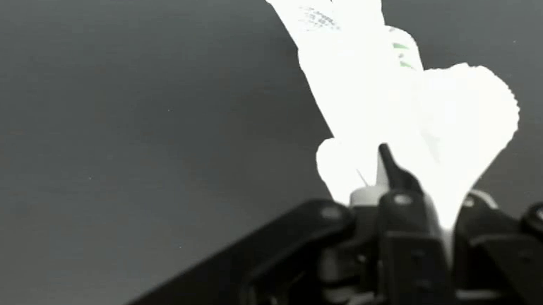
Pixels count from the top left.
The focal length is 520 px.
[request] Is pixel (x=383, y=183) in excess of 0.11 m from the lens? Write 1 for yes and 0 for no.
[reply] 1
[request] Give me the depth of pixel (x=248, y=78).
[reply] 0.463 m
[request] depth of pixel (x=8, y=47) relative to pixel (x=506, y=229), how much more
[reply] 0.368 m
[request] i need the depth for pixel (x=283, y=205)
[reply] 0.507 m
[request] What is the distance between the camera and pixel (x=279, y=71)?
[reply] 0.457 m
